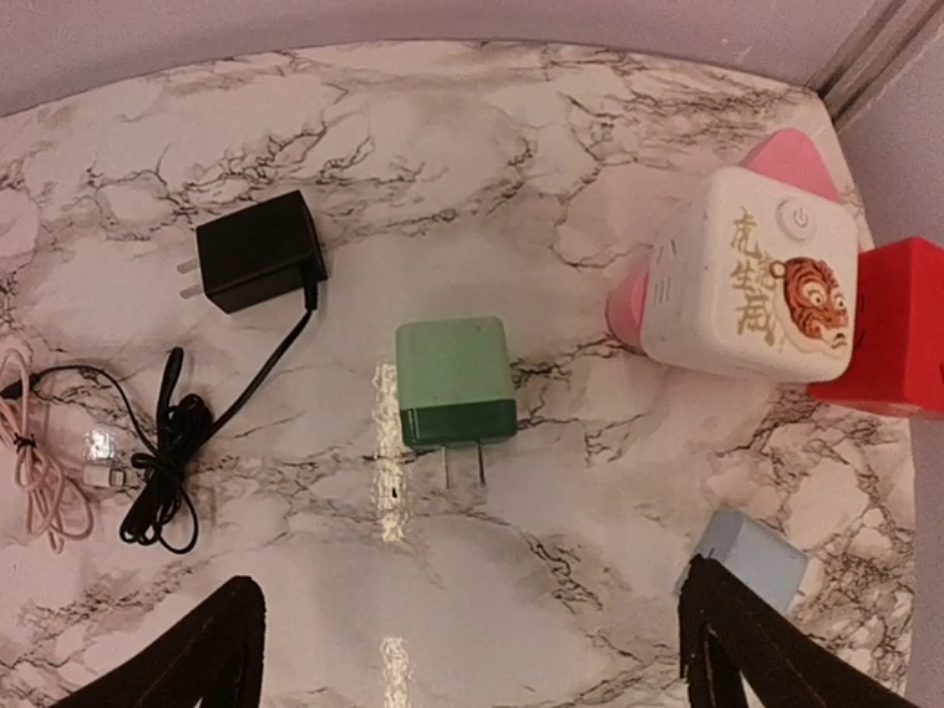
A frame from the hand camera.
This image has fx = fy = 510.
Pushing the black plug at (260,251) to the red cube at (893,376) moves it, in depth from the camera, closer
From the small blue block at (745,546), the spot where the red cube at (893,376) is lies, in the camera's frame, 0.04 m right, 0.07 m up and 0.04 m back.
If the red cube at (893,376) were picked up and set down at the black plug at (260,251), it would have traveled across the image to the left.
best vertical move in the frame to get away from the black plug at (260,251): down
